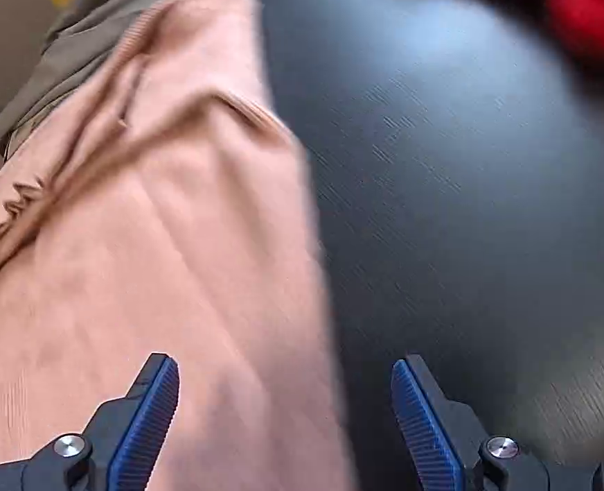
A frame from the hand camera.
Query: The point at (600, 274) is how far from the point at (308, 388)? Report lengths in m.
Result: about 0.123 m
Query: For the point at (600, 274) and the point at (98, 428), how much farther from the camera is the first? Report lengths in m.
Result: about 0.049 m
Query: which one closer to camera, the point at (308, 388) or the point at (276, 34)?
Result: the point at (308, 388)
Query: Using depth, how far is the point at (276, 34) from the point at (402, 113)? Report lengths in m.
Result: about 0.141 m
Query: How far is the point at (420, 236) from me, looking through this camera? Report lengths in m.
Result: about 0.171 m
